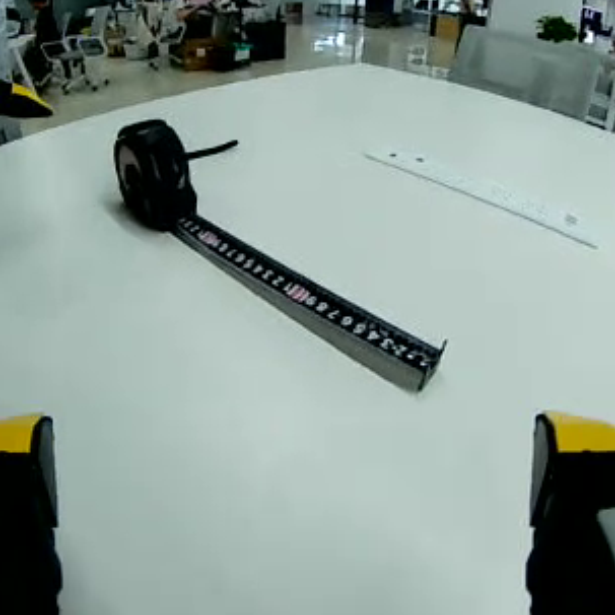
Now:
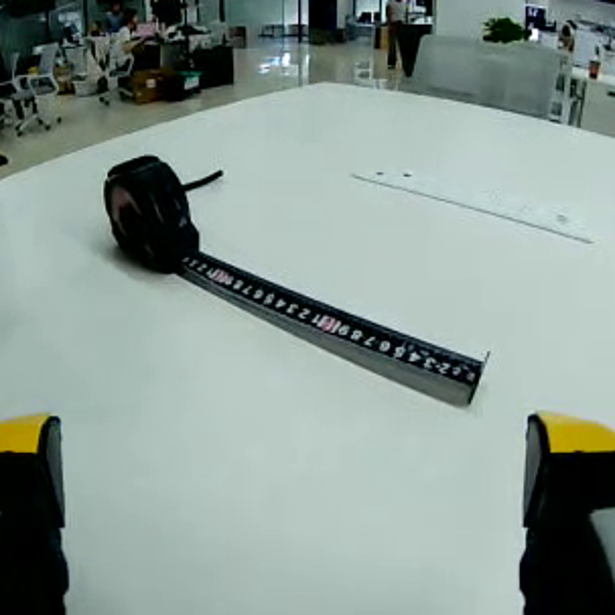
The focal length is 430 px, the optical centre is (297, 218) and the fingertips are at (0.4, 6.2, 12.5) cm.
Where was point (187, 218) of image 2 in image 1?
[186, 181]
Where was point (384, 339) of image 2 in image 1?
[347, 314]
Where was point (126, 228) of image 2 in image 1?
[130, 186]
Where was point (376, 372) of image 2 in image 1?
[336, 347]
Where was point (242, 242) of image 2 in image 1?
[244, 211]
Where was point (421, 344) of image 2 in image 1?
[382, 323]
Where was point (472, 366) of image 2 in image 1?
[429, 352]
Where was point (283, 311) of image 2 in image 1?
[259, 277]
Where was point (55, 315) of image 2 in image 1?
[55, 261]
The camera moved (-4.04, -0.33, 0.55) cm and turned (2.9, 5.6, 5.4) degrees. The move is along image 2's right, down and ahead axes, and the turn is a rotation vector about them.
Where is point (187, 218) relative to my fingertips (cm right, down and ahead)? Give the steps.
In image 1: (186, 181)
Lens distortion: small
Corrected for the turn = (186, 181) rotated by (-2.9, -5.6, -5.4) degrees = (138, 215)
Disparity in x = 138 - 187 = -49 px
Pixels from centre = 138 - 297 = -159 px
Depth = (focal length * move right - pixels from centre * move ahead) / disparity = (430 * (-4.04) - (-159) * 0.55) / (-49) = (-1737.2 - (-87.45)) / (-49) = -1649.75 / (-49) = 33.7 cm
Right of the camera ≈ -8.8 cm
Down from the camera ≈ 0.0 cm
Offset = (right, down, depth) - fingertips = (-8.8, 0.0, 33.7) - (0.4, 6.2, 12.5) = (-9.2, -6.2, 21.2) cm
Between the fingers? no
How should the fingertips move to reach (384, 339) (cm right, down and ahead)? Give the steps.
In image 1: (347, 314)
Lens distortion: small
Corrected for the turn = (347, 314) rotated by (-2.9, -5.6, -5.4) degrees = (315, 333)
Disparity in x = 315 - 384 = -69 px
Pixels from centre = 315 - 297 = 18 px
Depth = (focal length * move right - pixels from centre * move ahead) / disparity = (430 * (-4.04) - 18 * 0.55) / (-69) = (-1737.2 - 9.9) / (-69) = -1747.1 / (-69) = 25.3 cm
Right of the camera ≈ 5.4 cm
Down from the camera ≈ 7.5 cm
Offset = (right, down, depth) - fingertips = (5.4, 7.5, 25.3) - (0.4, 6.2, 12.5) = (5.0, 1.3, 12.8) cm
Between the fingers? no
